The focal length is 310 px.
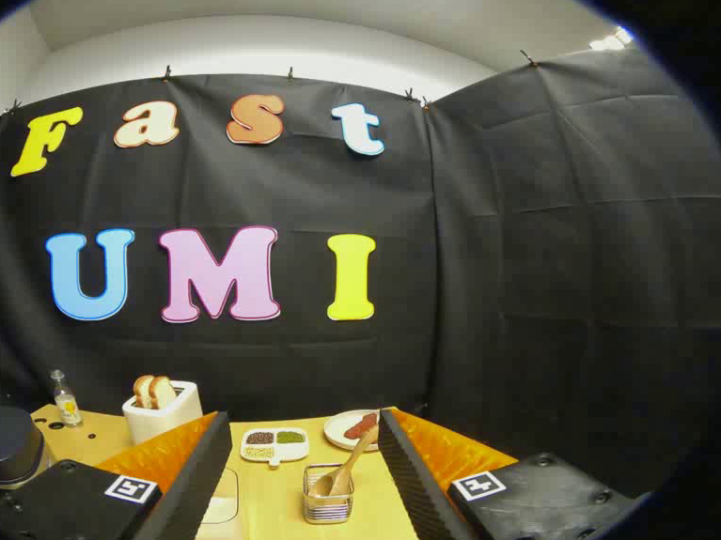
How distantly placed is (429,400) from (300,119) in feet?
4.58

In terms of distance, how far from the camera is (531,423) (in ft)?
2.55

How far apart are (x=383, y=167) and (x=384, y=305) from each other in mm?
627

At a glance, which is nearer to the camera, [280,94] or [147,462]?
[147,462]

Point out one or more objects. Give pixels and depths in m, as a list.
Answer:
- chopstick holder (329, 506): 0.330 m

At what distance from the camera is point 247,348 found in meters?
0.86

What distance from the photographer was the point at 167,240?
30.73 inches

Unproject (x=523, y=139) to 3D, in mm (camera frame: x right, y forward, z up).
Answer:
(635, 906, 546)

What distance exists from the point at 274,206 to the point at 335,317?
0.47 metres

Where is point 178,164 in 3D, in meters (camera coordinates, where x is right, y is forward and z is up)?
(-0.586, 0.812, 0.413)

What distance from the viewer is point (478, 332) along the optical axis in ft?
3.41

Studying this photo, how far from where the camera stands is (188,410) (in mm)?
552

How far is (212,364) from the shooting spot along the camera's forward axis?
802 mm

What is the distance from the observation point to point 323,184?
1049 mm

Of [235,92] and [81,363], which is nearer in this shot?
[81,363]

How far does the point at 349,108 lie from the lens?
114.0 centimetres

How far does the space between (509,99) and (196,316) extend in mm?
1466

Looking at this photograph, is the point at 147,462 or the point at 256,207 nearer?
the point at 147,462
